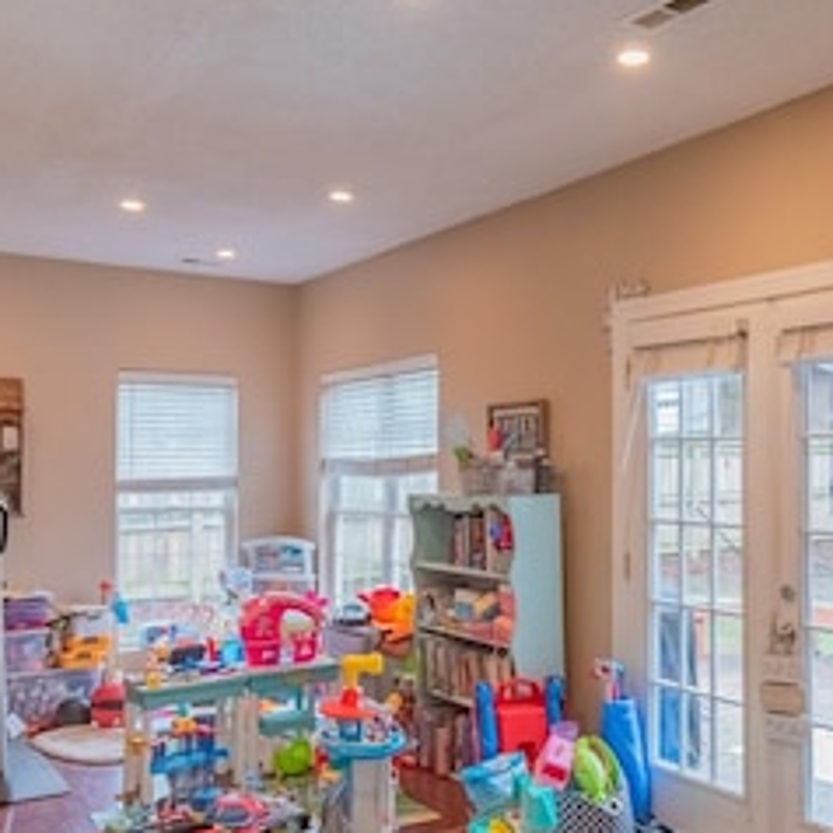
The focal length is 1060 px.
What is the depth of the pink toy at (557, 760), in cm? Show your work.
Edges: (565, 721), (552, 789)
Actual span ≈ 26.9 cm
Span in pixels = √((565 - 552)² + (789 - 721)²) = 69 px
Depth = focal length · actual span / span in pixels = 1060 · 26.9 / 69 = 413.2 cm
